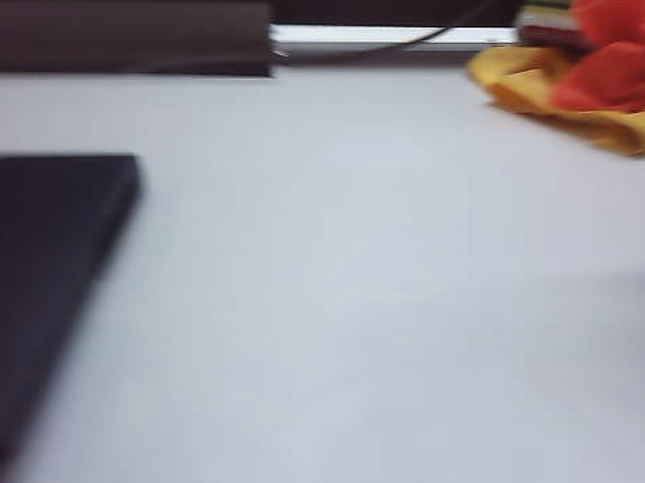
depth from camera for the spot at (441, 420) 27.6 cm
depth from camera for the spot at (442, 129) 56.7 cm
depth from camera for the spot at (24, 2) 72.0 cm
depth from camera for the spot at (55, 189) 41.4 cm
